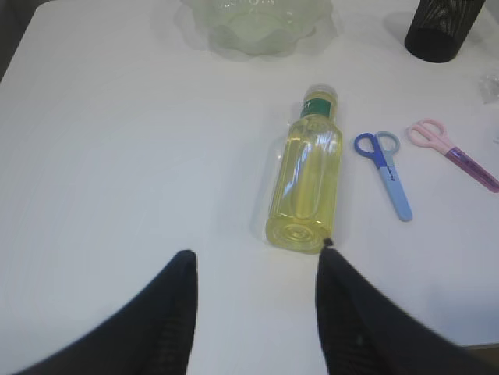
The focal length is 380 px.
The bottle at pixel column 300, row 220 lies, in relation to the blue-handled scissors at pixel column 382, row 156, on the left side of it in the image.
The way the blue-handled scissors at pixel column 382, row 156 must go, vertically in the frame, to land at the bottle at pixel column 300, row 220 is down.
